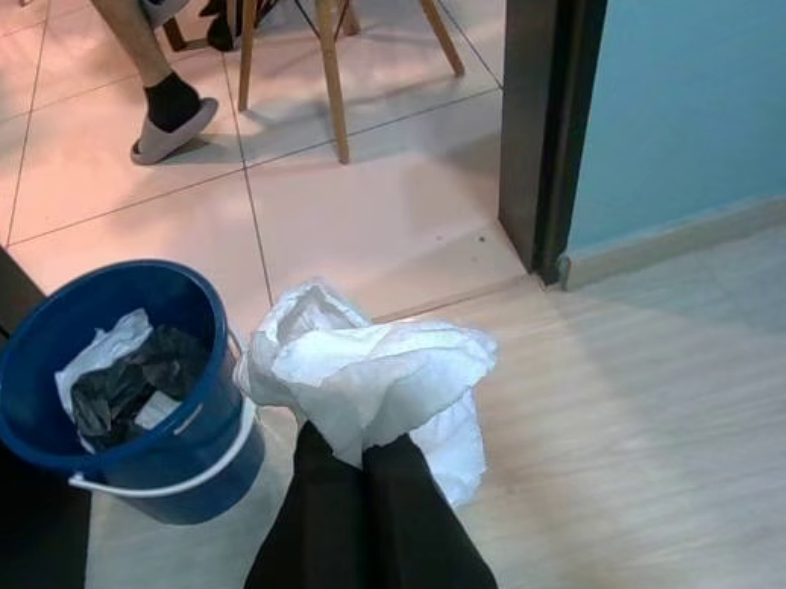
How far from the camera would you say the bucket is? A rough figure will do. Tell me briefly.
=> About 72 cm.
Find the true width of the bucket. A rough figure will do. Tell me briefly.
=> Looks like 32 cm.
